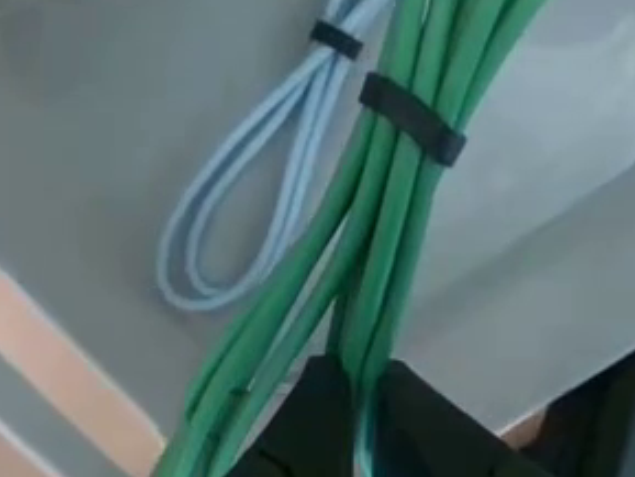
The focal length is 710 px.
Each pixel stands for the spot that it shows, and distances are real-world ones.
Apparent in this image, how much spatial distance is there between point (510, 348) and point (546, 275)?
2.3cm

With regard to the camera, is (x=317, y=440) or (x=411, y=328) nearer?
(x=317, y=440)

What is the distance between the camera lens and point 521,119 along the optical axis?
0.19 metres

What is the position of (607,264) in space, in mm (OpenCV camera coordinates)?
(69, 6, 175)

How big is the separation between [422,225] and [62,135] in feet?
0.35

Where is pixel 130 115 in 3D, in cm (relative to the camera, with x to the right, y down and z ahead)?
(-4.5, -2.9, 17.3)

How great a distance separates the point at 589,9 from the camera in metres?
0.18

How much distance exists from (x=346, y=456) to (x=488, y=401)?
0.10 m

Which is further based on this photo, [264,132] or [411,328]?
[411,328]

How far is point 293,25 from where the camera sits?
0.558 ft

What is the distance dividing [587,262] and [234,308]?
3.56 inches

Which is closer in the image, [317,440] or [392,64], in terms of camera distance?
[317,440]

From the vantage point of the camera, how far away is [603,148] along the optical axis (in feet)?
0.63

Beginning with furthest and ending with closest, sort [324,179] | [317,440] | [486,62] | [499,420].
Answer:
[324,179], [499,420], [486,62], [317,440]

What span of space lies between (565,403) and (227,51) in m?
0.11

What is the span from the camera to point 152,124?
174 millimetres

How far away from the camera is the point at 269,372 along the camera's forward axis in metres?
0.11

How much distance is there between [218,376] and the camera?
0.11 meters

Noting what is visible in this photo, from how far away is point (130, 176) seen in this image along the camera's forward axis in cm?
17.7

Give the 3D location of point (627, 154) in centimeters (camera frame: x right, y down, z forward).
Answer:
(8.2, -2.2, 19.4)

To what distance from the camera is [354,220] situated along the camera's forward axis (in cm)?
10.2

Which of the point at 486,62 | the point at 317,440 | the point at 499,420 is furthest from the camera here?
the point at 499,420

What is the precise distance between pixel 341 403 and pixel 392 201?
0.092ft
